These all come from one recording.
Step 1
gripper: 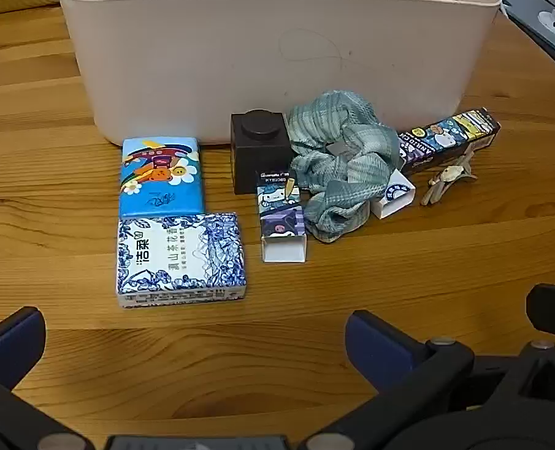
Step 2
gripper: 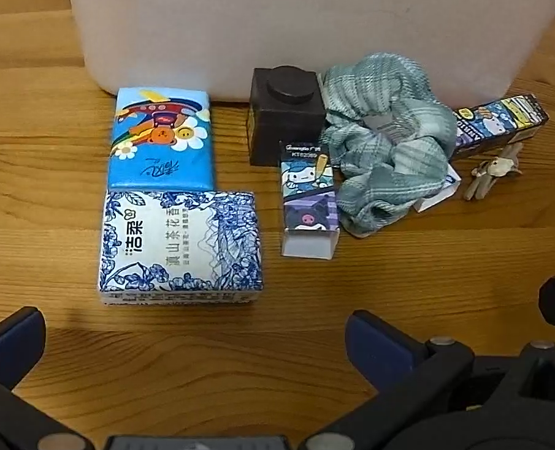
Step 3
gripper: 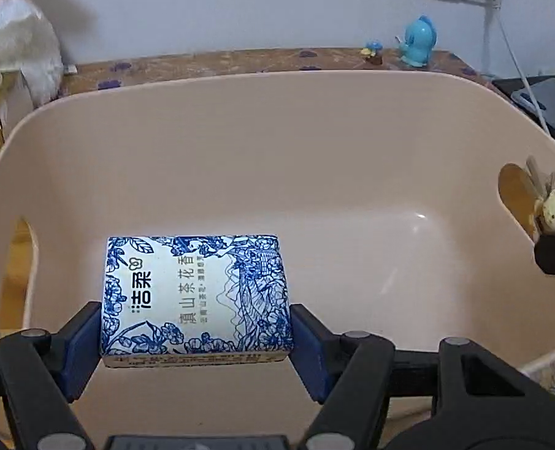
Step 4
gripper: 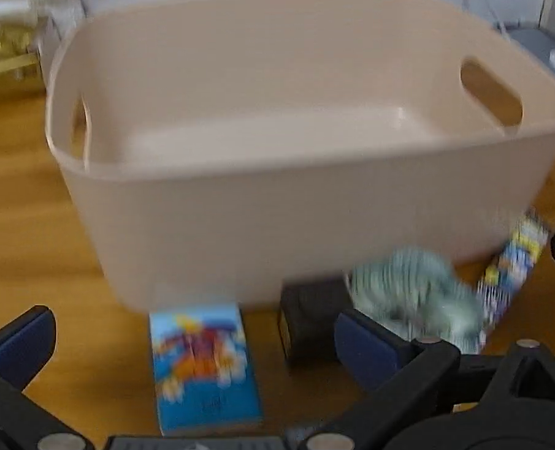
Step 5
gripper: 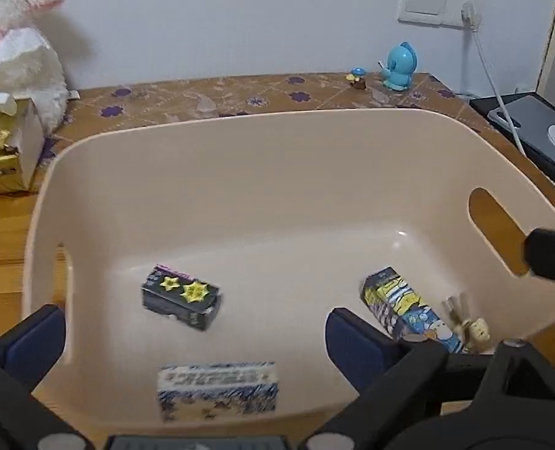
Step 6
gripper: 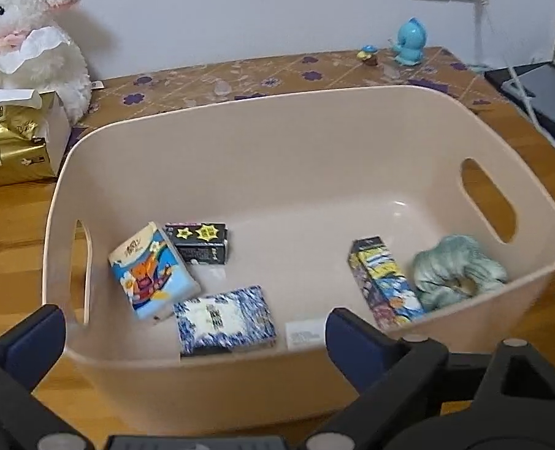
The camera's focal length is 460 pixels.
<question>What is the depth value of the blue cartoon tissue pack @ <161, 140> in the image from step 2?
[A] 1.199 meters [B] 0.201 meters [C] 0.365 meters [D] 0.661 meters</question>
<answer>[B] 0.201 meters</answer>
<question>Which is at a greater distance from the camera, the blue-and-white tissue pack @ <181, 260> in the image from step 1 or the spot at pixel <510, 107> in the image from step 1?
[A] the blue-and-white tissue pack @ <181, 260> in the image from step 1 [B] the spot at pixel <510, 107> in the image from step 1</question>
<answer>[B] the spot at pixel <510, 107> in the image from step 1</answer>
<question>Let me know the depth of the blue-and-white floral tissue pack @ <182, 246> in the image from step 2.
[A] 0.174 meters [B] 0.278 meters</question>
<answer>[A] 0.174 meters</answer>
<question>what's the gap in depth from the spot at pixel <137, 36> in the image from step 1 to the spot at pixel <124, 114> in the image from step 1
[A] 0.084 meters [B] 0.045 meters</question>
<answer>[B] 0.045 meters</answer>
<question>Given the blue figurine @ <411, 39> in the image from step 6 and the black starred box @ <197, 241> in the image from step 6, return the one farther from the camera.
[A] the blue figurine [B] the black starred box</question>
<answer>[A] the blue figurine</answer>
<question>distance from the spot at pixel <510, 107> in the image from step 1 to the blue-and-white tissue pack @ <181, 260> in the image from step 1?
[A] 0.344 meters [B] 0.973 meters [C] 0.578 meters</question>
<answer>[A] 0.344 meters</answer>
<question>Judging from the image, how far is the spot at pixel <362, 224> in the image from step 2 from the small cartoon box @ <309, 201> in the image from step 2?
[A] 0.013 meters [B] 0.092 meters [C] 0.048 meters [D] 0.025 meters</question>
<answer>[D] 0.025 meters</answer>
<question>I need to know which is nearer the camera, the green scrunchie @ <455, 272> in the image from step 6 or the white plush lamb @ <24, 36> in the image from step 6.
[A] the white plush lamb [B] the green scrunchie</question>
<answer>[B] the green scrunchie</answer>
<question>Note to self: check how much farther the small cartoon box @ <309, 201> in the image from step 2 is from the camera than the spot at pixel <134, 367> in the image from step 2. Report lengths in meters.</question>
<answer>0.029 meters</answer>
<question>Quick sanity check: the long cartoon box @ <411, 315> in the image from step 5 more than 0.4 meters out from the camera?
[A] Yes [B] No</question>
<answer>[B] No</answer>
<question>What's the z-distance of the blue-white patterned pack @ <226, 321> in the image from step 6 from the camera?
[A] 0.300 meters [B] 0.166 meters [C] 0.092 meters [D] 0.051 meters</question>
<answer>[A] 0.300 meters</answer>
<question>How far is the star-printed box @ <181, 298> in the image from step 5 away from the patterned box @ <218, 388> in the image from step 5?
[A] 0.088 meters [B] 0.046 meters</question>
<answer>[A] 0.088 meters</answer>
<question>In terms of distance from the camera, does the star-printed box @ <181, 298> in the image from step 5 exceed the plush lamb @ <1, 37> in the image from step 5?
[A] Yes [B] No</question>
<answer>[B] No</answer>
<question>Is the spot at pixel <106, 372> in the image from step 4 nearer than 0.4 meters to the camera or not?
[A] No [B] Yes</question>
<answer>[B] Yes</answer>
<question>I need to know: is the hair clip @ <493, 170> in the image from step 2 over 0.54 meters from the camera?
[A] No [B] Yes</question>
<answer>[A] No</answer>
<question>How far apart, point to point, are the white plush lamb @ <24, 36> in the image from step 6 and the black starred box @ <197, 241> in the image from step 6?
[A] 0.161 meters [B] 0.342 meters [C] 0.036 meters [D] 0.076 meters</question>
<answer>[B] 0.342 meters</answer>
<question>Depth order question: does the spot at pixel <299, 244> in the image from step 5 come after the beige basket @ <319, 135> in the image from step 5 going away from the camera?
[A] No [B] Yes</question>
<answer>[B] Yes</answer>
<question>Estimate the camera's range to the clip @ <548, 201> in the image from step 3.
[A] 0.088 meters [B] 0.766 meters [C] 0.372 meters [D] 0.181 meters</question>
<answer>[D] 0.181 meters</answer>
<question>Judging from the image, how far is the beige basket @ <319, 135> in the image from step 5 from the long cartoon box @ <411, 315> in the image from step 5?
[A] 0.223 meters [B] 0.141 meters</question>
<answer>[B] 0.141 meters</answer>
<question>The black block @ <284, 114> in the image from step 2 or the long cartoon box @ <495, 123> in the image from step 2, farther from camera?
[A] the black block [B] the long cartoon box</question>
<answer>[B] the long cartoon box</answer>
